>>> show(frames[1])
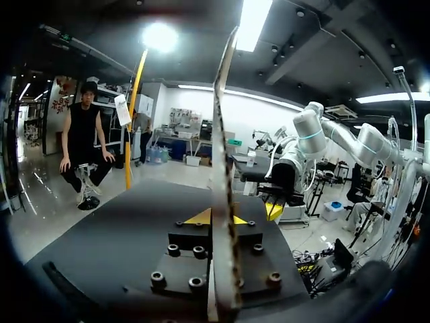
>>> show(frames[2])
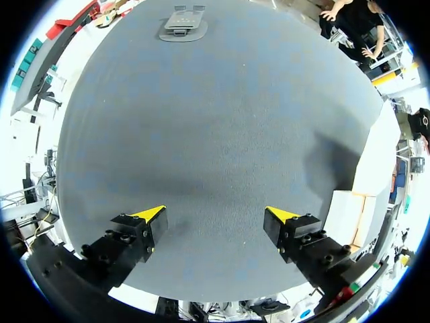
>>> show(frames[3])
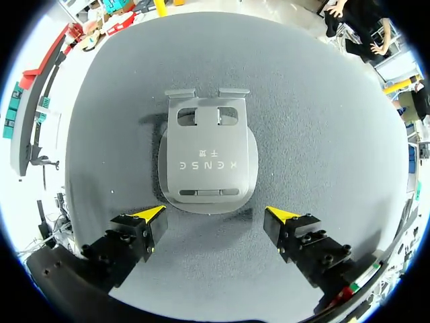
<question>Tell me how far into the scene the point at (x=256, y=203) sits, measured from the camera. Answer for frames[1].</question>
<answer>The point at (x=256, y=203) sits about 0.7 m away.</answer>
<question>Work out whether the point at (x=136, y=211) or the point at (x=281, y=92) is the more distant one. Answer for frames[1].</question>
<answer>The point at (x=281, y=92) is further away.</answer>
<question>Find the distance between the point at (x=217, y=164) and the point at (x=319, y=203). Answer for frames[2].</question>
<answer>Looks like 0.2 m.</answer>
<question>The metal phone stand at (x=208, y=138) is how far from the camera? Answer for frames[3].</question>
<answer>Around 0.1 m.</answer>
